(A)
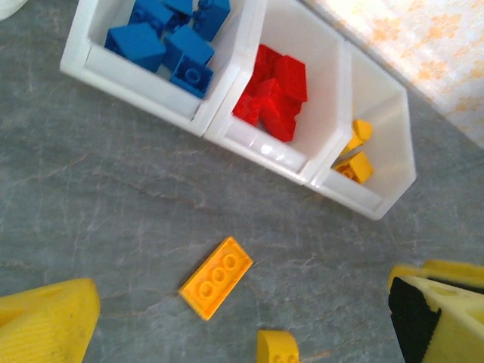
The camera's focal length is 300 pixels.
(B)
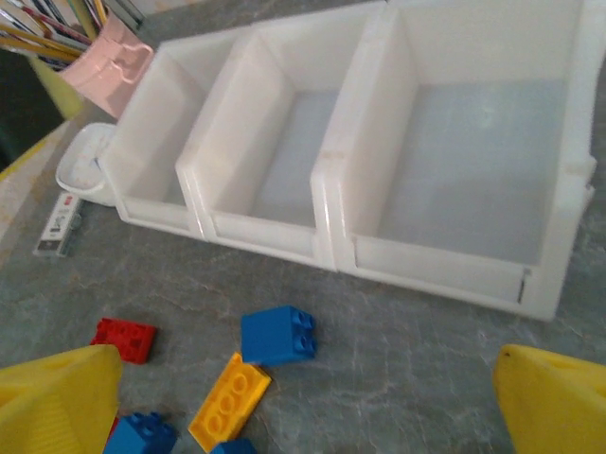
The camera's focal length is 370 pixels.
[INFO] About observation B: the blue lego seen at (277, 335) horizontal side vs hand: left
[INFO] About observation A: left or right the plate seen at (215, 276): left
